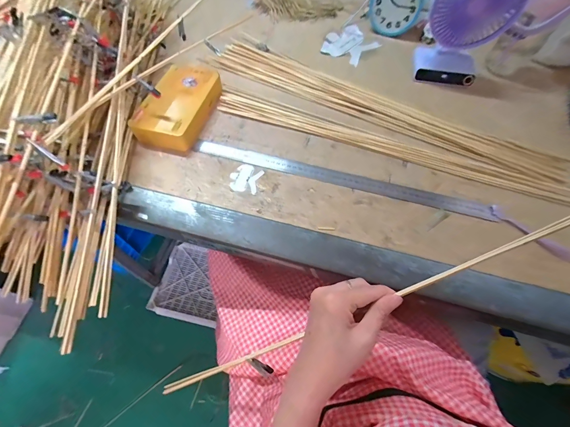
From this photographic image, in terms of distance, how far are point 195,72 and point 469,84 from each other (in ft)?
1.897

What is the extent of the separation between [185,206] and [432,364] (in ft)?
1.415

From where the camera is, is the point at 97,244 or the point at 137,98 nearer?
the point at 97,244

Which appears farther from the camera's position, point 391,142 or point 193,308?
point 193,308

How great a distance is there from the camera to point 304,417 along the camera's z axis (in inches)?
9.60

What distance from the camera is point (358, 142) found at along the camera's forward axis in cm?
51.1

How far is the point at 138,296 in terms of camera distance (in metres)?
0.955

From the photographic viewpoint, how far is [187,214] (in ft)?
1.408

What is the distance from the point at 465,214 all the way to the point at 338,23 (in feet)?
1.838

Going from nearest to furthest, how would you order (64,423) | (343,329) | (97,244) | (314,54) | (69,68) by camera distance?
(343,329) → (97,244) → (69,68) → (314,54) → (64,423)

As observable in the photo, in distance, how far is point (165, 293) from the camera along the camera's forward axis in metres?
0.944

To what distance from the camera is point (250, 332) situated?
18.84 inches

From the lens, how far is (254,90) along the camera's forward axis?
58.0cm

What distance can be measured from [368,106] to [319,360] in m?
0.483

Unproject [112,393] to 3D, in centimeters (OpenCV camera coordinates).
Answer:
(-55.1, 57.3, 88.1)

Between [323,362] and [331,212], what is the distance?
240 mm

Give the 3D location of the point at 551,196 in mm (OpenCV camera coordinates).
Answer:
(449, -28, 466)

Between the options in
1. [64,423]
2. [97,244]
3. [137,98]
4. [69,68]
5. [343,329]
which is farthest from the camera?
[64,423]

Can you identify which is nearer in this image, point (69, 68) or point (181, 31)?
point (69, 68)

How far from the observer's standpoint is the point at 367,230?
429 millimetres

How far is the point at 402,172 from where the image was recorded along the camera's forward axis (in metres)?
0.488

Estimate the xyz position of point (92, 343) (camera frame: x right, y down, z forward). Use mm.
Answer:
(-626, 425, 899)

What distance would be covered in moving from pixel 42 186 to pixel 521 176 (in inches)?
29.67
